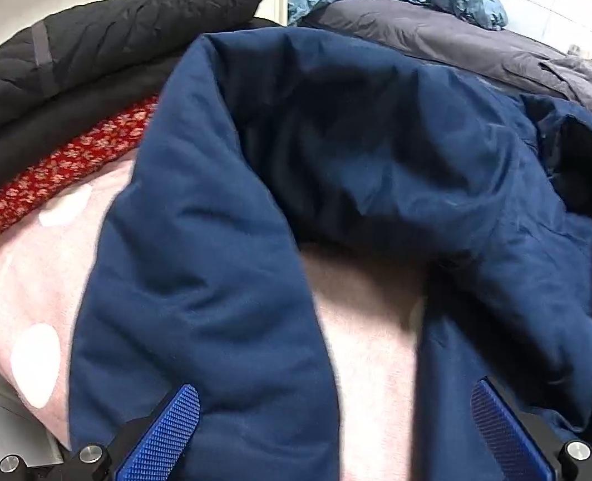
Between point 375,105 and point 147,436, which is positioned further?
point 375,105

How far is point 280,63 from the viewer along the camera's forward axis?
0.158 m

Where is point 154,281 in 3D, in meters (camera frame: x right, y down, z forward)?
(-0.051, 0.014, 0.117)

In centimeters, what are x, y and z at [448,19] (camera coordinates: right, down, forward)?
(56.8, -91.1, 107.5)

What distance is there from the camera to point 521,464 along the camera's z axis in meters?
0.058

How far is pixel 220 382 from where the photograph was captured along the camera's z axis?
0.353ft

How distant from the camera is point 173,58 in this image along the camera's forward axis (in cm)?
33.3

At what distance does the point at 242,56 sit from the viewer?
0.149 metres

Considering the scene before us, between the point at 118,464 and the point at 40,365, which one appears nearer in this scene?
the point at 118,464

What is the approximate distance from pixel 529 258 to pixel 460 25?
4.196ft

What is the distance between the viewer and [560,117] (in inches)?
10.99

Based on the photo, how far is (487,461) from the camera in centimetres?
13.0

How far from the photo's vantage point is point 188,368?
10.7cm

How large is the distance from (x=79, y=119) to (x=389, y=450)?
391mm

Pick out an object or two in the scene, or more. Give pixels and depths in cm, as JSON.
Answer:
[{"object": "pink bedspread", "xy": [370, 330], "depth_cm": 21.5}, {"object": "black quilted jacket", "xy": [75, 58], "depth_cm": 25.0}, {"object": "large navy padded jacket", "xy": [448, 174], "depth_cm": 18.5}, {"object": "red patterned cloth", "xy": [52, 181], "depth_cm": 30.7}]

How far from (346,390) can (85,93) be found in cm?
35.7

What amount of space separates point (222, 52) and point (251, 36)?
16 mm

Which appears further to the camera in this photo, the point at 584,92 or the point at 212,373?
the point at 584,92
